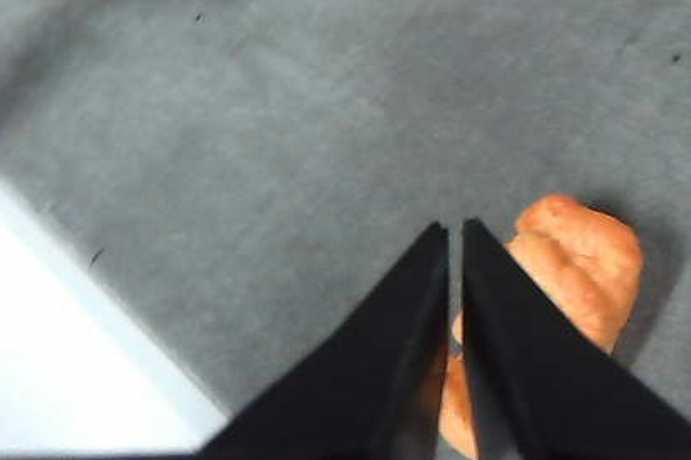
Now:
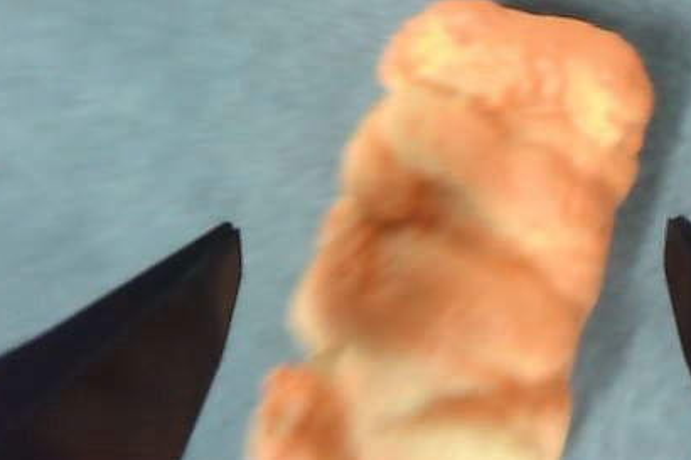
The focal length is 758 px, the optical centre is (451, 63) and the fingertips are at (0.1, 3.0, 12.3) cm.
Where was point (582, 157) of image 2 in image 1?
[597, 277]
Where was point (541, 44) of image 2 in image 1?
[590, 222]
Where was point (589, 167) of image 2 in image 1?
[599, 283]
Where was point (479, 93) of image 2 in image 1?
[557, 239]
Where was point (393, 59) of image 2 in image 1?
[522, 219]
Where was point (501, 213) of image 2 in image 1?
[555, 292]
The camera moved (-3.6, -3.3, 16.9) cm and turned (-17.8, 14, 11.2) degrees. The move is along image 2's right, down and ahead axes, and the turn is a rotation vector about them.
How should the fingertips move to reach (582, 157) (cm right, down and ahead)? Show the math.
In image 1: (597, 277)
Lens distortion: small
Without the rotation = (597, 277) rotated by (17.8, -14, -11.2) degrees = (422, 22)
Parallax in x = 422 - 582 = -160 px
Pixels from centre = 422 - 451 = -29 px
Depth = (focal length · move right - pixels from centre · move ahead) / parallax = (758 · (-3.6) - (-29) · 16.9) / (-160) = (-2728.8 - (-490.1)) / (-160) = -2238.7 / (-160) = 14.0 cm
Right of the camera = (x - centre x) · depth / focal length = (582 - 451) · 14.0 / 758 = 2.4 cm
Down from the camera = (y - centre y) · depth / focal length = (157 - 63) · 14.0 / 758 = 1.7 cm
Offset = (right, down, depth) - fingertips = (2.4, 1.7, 14.0) - (0.1, 3.0, 12.3) = (2.3, -1.3, 1.7) cm
Between the fingers? no
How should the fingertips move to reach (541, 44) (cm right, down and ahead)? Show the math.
In image 1: (590, 222)
Lens distortion: small
Without the rotation = (590, 222) rotated by (17.8, -14, -11.2) degrees = (407, -28)
Parallax in x = 407 - 541 = -134 px
Pixels from centre = 407 - 451 = -44 px
Depth = (focal length · move right - pixels from centre · move ahead) / parallax = (758 · (-3.6) - (-44) · 16.9) / (-134) = (-2728.8 - (-743.6)) / (-134) = -1985.2 / (-134) = 14.8 cm
Right of the camera = (x - centre x) · depth / focal length = (541 - 451) · 14.8 / 758 = 1.8 cm
Down from the camera = (y - centre y) · depth / focal length = (44 - 63) · 14.8 / 758 = -0.4 cm
Offset = (right, down, depth) - fingertips = (1.8, -0.4, 14.8) - (0.1, 3.0, 12.3) = (1.7, -3.4, 2.5) cm
Between the fingers? no
